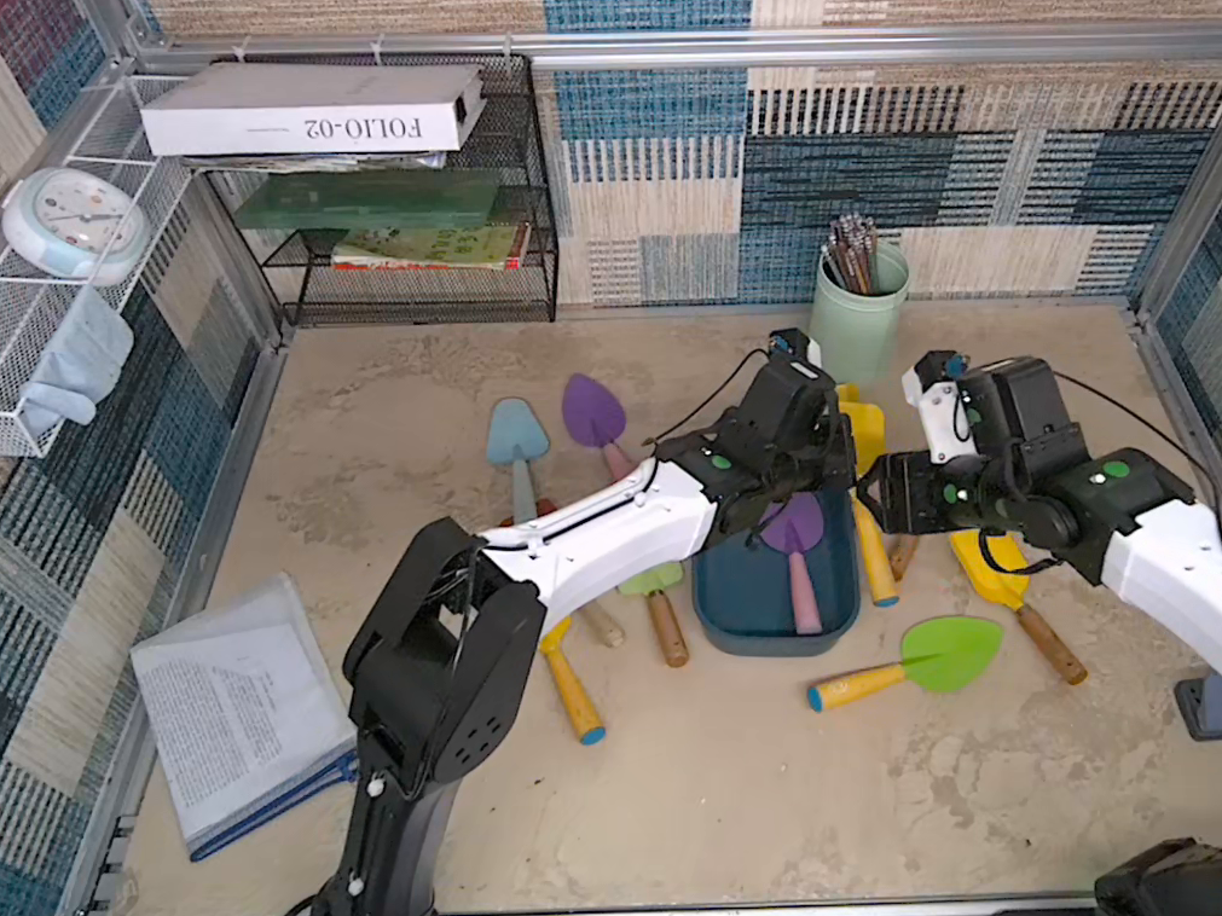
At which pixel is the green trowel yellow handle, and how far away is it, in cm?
(947, 654), 92.7 cm
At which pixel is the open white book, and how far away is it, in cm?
(274, 737), 87.5 cm
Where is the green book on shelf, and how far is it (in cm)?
(284, 201), 100.3 cm
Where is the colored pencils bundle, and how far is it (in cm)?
(851, 247), 105.2 cm
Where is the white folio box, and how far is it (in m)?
(406, 106), 0.799 m
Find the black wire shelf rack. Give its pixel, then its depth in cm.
(467, 241), 103.3 cm
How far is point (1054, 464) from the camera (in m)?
0.63
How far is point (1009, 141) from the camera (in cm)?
108.9
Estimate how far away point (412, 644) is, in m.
0.54
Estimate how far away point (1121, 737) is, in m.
0.87
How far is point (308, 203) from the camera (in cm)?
99.8
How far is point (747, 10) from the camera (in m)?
0.95
